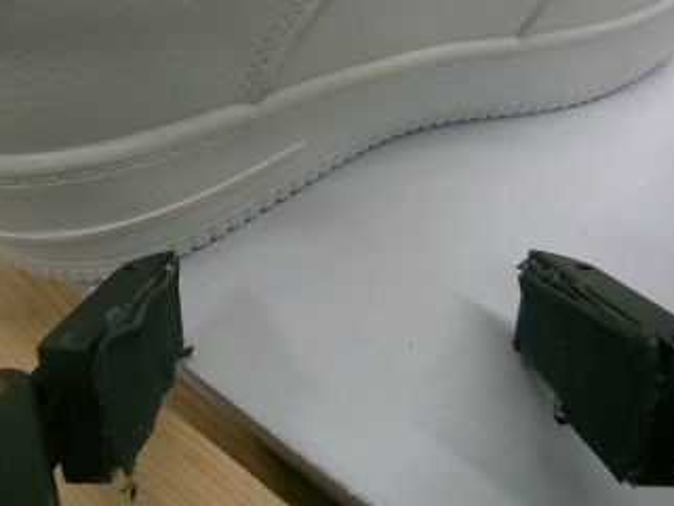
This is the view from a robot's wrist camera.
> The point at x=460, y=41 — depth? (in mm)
approx. 125 millimetres
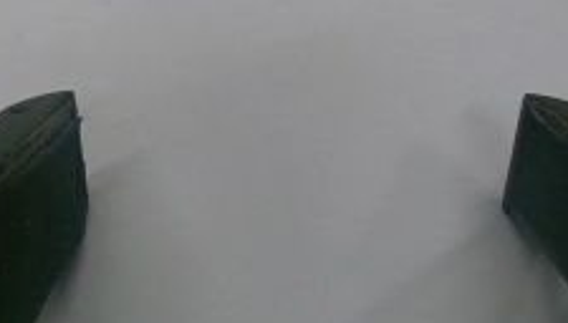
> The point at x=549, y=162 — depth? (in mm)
approx. 83 millimetres
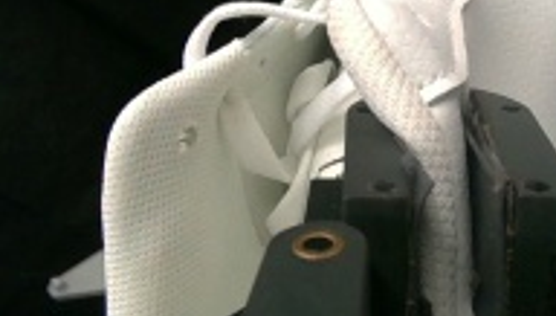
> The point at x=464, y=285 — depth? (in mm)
approx. 89 millimetres
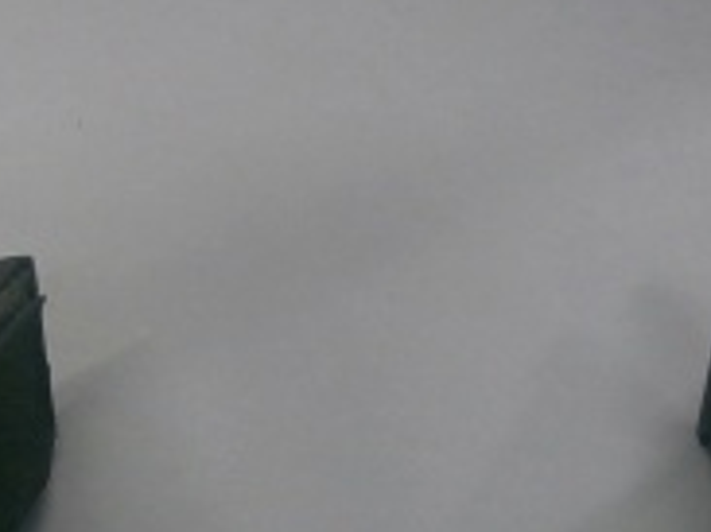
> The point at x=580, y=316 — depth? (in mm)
approx. 116 millimetres
